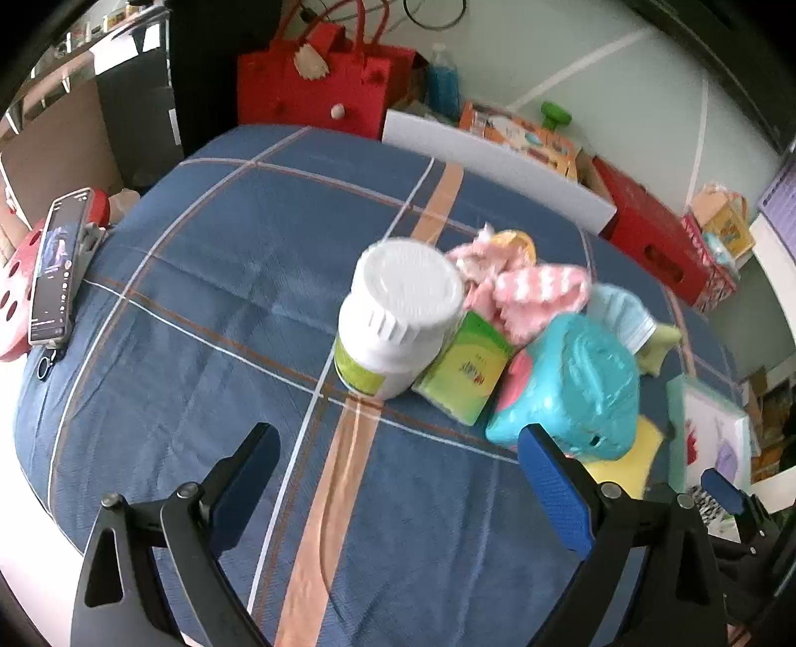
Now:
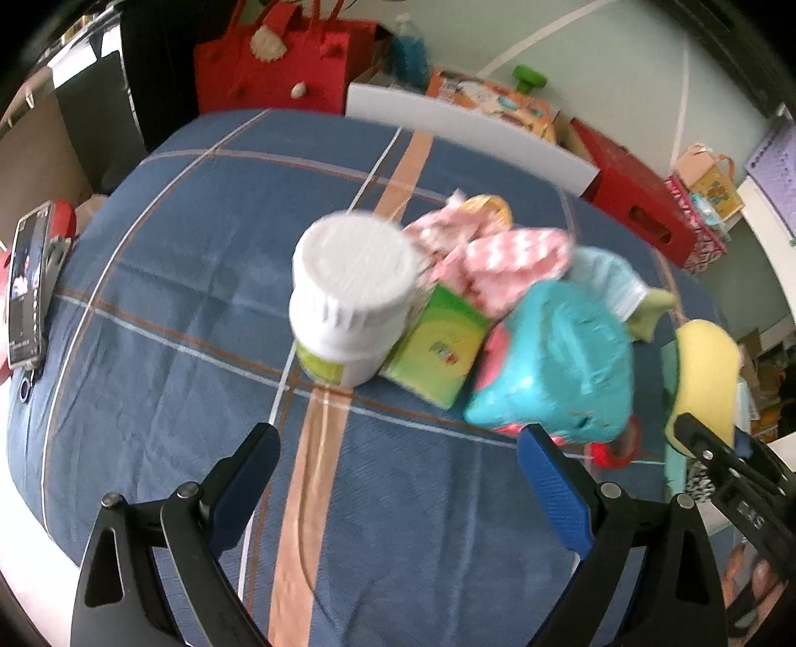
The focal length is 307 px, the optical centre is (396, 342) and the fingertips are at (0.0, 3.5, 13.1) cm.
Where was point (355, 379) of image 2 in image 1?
[390, 392]
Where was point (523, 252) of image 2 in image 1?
[548, 286]
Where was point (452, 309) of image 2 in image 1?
[481, 334]
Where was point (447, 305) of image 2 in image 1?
[477, 330]
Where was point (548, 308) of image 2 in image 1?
[568, 338]
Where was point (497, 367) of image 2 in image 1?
[519, 389]
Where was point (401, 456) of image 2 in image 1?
[424, 467]
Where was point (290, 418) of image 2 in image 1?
[323, 424]
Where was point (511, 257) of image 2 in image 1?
[537, 290]
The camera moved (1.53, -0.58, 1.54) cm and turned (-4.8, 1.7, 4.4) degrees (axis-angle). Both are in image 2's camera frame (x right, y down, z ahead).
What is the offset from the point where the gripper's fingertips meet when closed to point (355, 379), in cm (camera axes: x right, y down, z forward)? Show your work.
Same point in image 1: (390, 392)
Lens distortion: small
Corrected for the turn = (390, 392) rotated by (4.8, -1.7, -4.4) degrees = (384, 367)
Disparity in x = 384 - 355 = 29 px
Pixels from centre = 384 - 396 = -12 px
Depth = (focal length * move right - pixels from centre * move ahead) / disparity = (307 * 1.53 - (-12) * 1.54) / 29 = (469.71 - (-18.48)) / 29 = 488.19 / 29 = 16.8 cm
Right of the camera = (x - centre x) * depth / focal length = (355 - 396) * 16.8 / 307 = -2.2 cm
Down from the camera = (y - centre y) * depth / focal length = (379 - 342) * 16.8 / 307 = 2.0 cm
From the fingertips = (right, down, depth) - fingertips = (-2.2, 2.0, 16.8) - (0.0, 3.5, 13.1) = (-2.2, -1.5, 3.7) cm
Would closing now pinch that exact spot? no
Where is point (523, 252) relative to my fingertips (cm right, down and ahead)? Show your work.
Same point in image 1: (548, 286)
Lens distortion: too large to triangulate
Estimated depth: about 17.1 cm
Right of the camera: about 7.8 cm
Down from the camera: about -5.5 cm
From the fingertips = (right, down, depth) - fingertips = (7.8, -5.5, 17.1) - (0.0, 3.5, 13.1) = (7.8, -9.0, 4.0) cm
Would closing now pinch that exact spot? no
